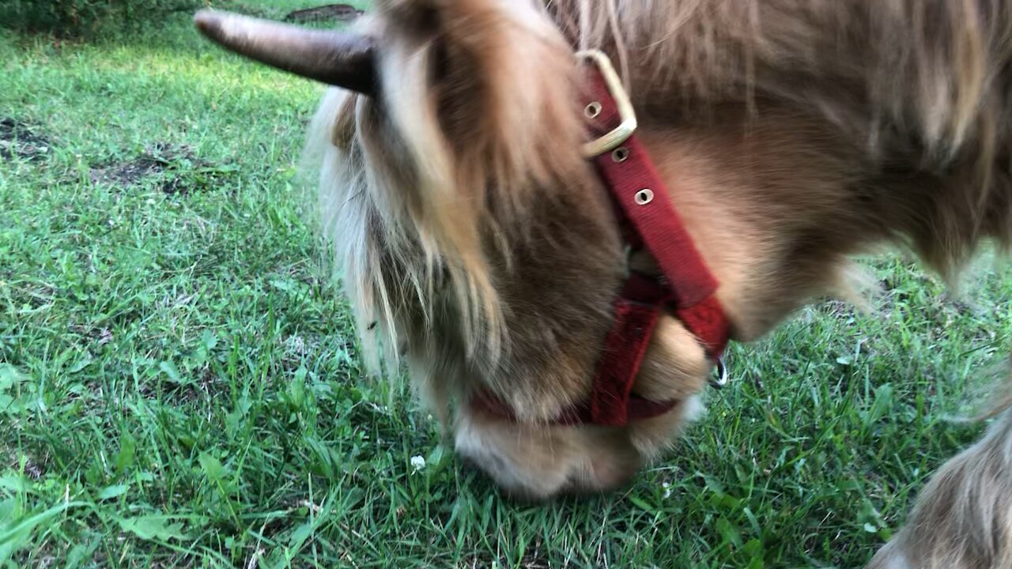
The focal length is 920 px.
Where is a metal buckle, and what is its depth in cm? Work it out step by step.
Location: (620, 103)
Endpoints: (606, 54), (614, 148)
Size in pixels = sqrt((614 - 606)**2 + (148 - 54)**2) = 94 px
True size ~ 6.0 cm
Distance from the camera = focal length * true size / size in pixels = 920 * 6.0 / 94 = 58.7 cm
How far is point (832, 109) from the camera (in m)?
0.599
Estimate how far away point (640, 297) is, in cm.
66.2
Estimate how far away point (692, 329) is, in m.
0.684
